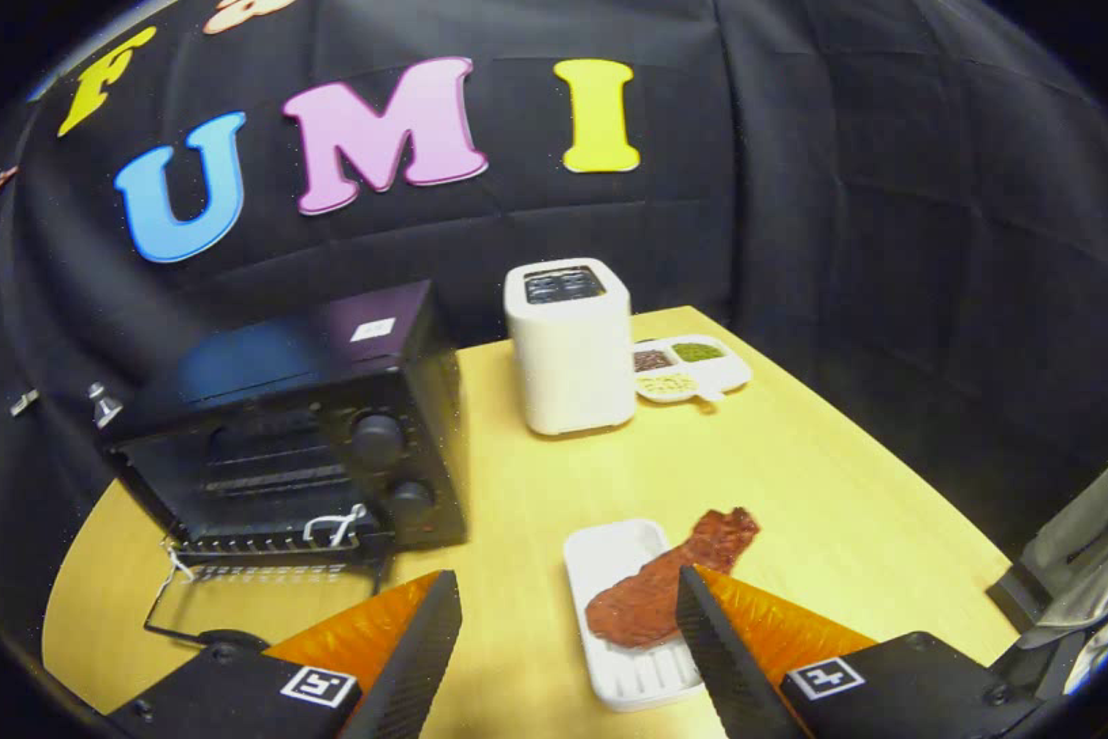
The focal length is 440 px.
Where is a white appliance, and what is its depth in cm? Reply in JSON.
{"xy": [568, 300], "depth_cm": 42.4}
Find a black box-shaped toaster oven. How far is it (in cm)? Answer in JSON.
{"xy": [284, 446], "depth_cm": 44.2}
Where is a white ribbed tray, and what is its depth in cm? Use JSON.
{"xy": [640, 677], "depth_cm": 21.1}
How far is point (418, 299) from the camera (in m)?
0.396
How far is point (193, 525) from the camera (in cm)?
34.1
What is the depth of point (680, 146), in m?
0.814
